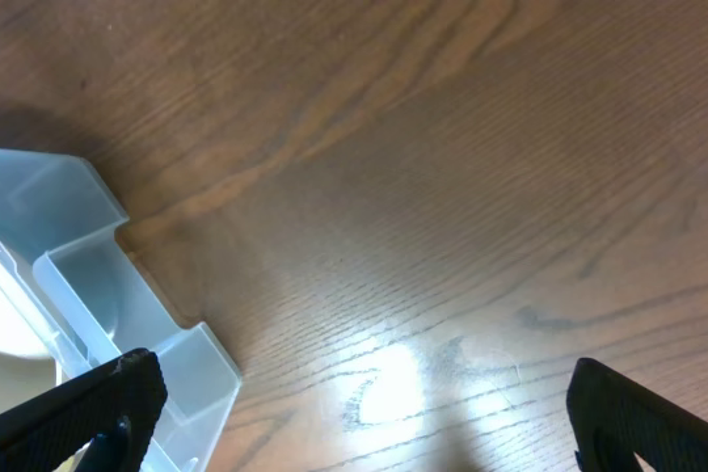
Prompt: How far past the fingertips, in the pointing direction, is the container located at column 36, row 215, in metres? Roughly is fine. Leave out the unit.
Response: 0.18

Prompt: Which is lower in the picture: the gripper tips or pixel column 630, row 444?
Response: pixel column 630, row 444

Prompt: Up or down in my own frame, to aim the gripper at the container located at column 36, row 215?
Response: down

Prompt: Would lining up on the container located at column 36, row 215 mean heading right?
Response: no

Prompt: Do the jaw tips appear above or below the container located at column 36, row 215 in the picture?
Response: below

